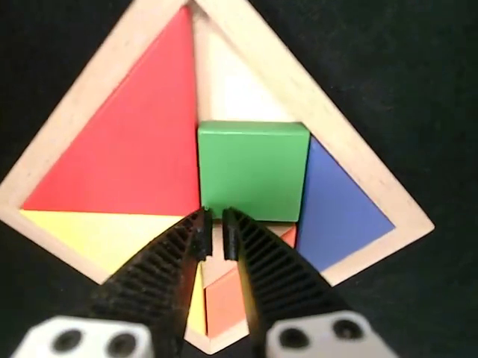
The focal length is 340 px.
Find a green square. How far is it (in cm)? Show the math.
Pixel: (251, 160)
Endpoints: (199, 169), (304, 172)
Apparent size = sqrt((304 - 199)**2 + (172 - 169)**2) = 105 px
Actual size ~ 3.6 cm
Depth = focal length * actual size / apparent size = 340 * 3.6 / 105 = 11.7 cm
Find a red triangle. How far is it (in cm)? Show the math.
Pixel: (130, 163)
Endpoints: (102, 106), (198, 184)
Apparent size = sqrt((198 - 102)**2 + (184 - 106)**2) = 124 px
Actual size ~ 4.1 cm
Depth = focal length * actual size / apparent size = 340 * 4.1 / 124 = 11.2 cm
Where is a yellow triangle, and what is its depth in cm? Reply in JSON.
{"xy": [107, 239], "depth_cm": 13.8}
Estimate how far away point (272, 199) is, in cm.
12.3
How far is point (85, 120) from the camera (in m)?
0.11
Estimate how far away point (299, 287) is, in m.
0.09
